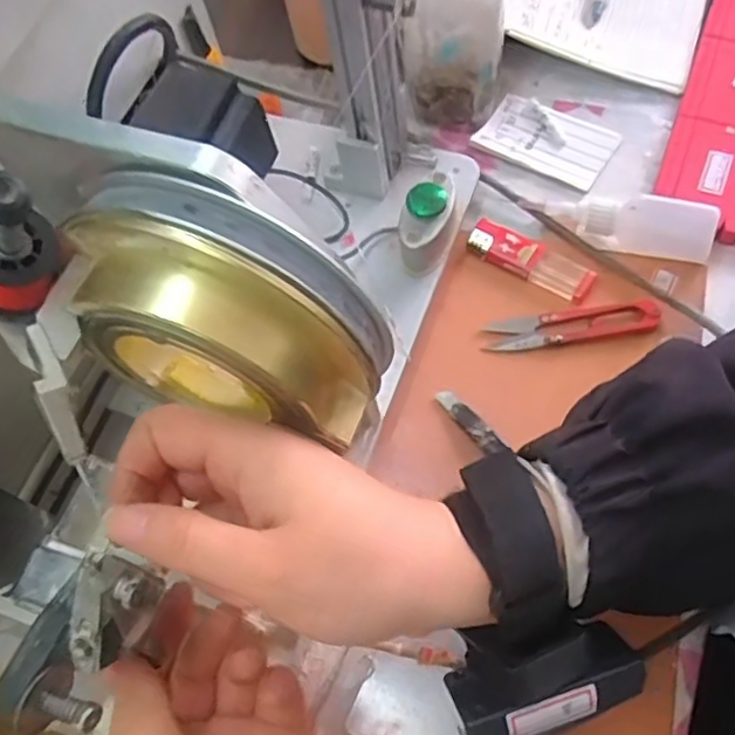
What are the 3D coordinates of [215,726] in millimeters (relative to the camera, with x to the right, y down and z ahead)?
(-61, 147, 280)

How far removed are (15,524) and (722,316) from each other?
385 millimetres

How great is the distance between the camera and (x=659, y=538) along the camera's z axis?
233 mm

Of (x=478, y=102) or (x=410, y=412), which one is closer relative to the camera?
(x=410, y=412)

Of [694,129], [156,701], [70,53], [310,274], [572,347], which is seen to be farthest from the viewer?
[694,129]

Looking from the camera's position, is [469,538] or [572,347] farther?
[572,347]

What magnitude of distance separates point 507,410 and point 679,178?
0.642 feet

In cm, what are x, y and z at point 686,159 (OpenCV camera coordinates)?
(20.8, -13.3, 45.6)

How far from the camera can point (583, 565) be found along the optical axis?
0.761 ft

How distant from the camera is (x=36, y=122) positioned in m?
0.238

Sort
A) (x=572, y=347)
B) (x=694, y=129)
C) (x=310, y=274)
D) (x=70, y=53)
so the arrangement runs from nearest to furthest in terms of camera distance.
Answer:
(x=310, y=274)
(x=70, y=53)
(x=572, y=347)
(x=694, y=129)

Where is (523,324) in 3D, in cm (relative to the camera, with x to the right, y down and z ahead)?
(9.5, -2.4, 42.0)

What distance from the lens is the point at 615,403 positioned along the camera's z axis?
259 millimetres

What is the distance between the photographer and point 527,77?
0.519 meters

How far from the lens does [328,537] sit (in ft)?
0.741

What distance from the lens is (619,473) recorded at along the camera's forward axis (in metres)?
0.235

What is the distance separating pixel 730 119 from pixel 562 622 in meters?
0.378

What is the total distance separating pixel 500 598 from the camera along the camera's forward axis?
0.743 feet

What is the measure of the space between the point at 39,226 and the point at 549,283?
0.289 meters

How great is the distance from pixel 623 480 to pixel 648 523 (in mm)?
17

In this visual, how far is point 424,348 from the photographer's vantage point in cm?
41.6

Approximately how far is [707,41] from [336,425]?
0.420 meters

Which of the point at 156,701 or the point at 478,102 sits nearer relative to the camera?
the point at 156,701
